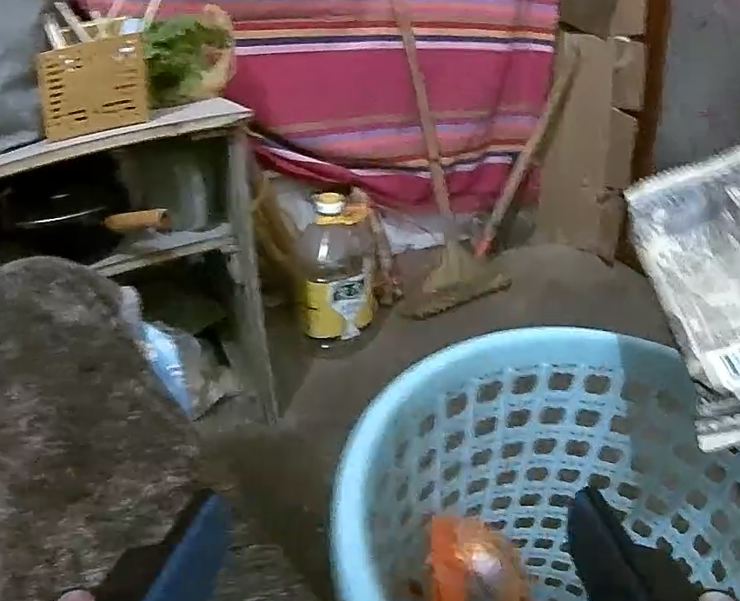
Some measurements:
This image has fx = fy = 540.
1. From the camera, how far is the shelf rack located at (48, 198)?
71.2 centimetres
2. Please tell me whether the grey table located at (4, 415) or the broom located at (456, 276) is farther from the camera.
The broom
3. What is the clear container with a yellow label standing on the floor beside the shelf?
a plastic oil jug
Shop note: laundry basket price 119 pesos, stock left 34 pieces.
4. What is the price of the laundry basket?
119 pesos
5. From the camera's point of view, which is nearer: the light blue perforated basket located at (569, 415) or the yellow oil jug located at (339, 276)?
The light blue perforated basket
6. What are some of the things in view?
a basket, a plastic jug, a broom, a shelf, a hanging cloth and a pan
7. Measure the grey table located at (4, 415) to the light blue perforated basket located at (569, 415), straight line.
32.2 centimetres
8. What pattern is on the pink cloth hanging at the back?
horizontal stripes
